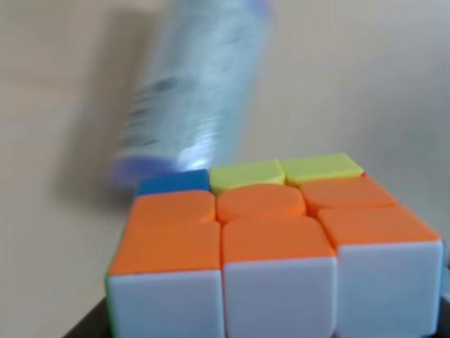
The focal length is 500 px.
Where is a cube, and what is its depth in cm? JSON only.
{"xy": [390, 253], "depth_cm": 7.8}
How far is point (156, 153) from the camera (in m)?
0.24
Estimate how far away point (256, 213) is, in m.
0.09
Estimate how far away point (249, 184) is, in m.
0.11
